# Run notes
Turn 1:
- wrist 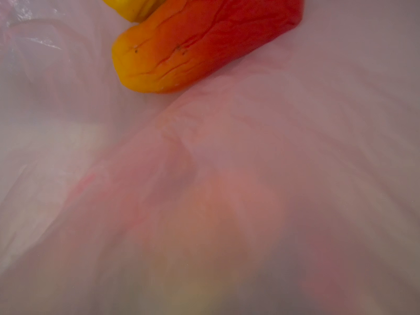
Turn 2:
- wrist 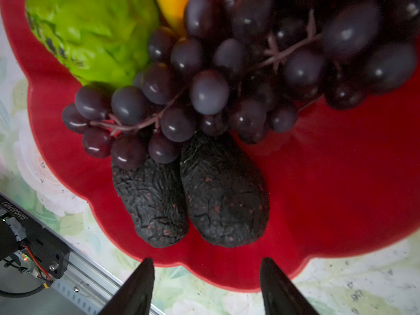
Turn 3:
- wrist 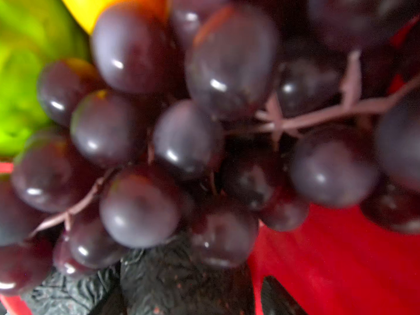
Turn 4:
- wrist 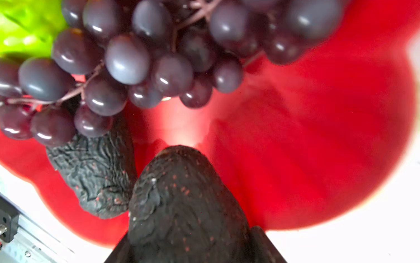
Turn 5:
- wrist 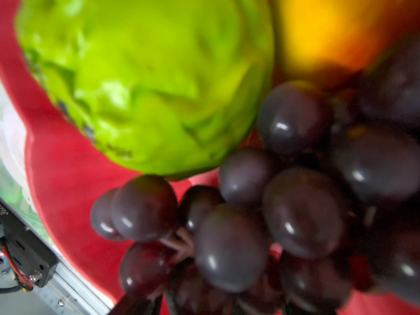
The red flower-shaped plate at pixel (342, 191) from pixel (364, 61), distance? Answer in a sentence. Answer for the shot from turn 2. Measured point to point, the red flower-shaped plate at pixel (342, 191) and pixel (364, 61) are 6.8 centimetres apart.
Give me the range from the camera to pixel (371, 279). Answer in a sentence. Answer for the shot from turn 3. Seen from the camera, pixel (371, 279) lies at a depth of 8.1 centimetres.
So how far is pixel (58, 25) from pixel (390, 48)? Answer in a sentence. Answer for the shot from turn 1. Measured point to point, pixel (58, 25) and pixel (390, 48) are 24.7 centimetres apart.
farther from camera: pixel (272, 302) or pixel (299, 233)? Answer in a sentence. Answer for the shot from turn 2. Checking pixel (272, 302) against pixel (299, 233), the farther from the camera turns out to be pixel (299, 233).
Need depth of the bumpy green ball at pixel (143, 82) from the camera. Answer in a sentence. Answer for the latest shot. The distance between the lens and the bumpy green ball at pixel (143, 82) is 4.6 centimetres.
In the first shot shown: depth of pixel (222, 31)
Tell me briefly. The range from the camera to pixel (222, 31) is 10.5 centimetres.
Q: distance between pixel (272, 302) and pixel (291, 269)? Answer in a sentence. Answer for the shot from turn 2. The real-world distance between pixel (272, 302) and pixel (291, 269) is approximately 4.2 centimetres.
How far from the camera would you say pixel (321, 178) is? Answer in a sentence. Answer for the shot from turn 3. Seen from the camera, pixel (321, 178) lies at a depth of 5.3 centimetres.
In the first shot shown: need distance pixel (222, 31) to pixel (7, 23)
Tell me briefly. Straight-line distance, pixel (222, 31) to pixel (7, 23): 23.5 centimetres.
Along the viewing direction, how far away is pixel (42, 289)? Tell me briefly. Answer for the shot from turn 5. Pixel (42, 289) has a depth from the camera of 25.7 centimetres.
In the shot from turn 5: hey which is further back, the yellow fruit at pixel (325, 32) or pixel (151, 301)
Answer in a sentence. Of the yellow fruit at pixel (325, 32) and pixel (151, 301), the one with the larger depth is pixel (151, 301).
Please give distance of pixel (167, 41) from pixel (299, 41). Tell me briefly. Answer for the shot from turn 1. distance from pixel (167, 41) to pixel (299, 41) is roughly 7.8 centimetres
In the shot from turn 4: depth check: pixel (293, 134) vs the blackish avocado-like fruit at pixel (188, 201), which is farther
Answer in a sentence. Ranking pixel (293, 134) and the blackish avocado-like fruit at pixel (188, 201) by depth, the farther comes out as pixel (293, 134).
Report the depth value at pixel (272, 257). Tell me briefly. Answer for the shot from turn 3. The distance between the lens and pixel (272, 257) is 10.1 centimetres.
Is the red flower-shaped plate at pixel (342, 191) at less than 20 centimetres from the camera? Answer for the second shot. Yes.
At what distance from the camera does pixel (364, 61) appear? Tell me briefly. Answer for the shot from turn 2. The camera is separated from pixel (364, 61) by 6.8 centimetres.
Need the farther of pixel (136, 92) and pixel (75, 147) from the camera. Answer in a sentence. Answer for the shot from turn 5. Of pixel (136, 92) and pixel (75, 147), the camera is farther from pixel (75, 147).
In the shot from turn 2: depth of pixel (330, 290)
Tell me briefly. Measured from the camera, pixel (330, 290) is 15.7 centimetres away.
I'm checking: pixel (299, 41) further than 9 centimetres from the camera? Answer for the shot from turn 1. Yes.
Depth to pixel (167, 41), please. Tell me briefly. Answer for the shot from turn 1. Pixel (167, 41) appears at a camera distance of 10.3 centimetres.
